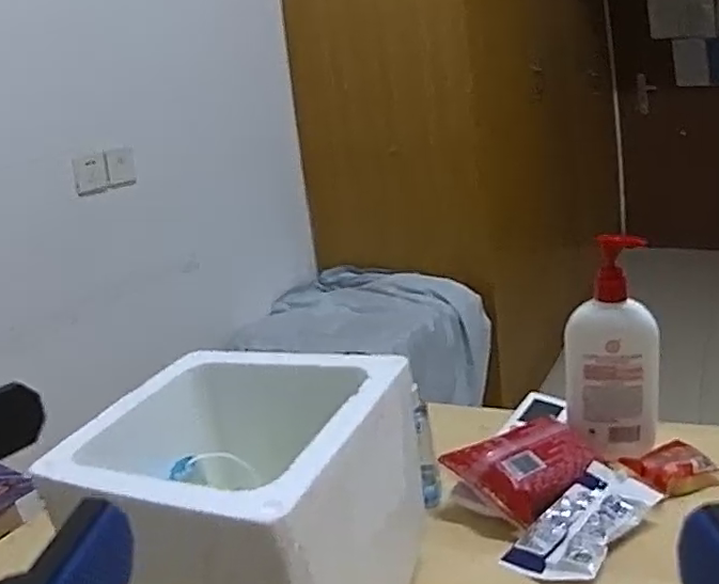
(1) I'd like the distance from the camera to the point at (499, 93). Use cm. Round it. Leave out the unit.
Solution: 188
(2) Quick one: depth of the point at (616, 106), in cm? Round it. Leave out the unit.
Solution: 379
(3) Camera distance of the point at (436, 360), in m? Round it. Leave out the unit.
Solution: 1.66
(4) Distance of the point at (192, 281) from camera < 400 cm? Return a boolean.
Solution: True
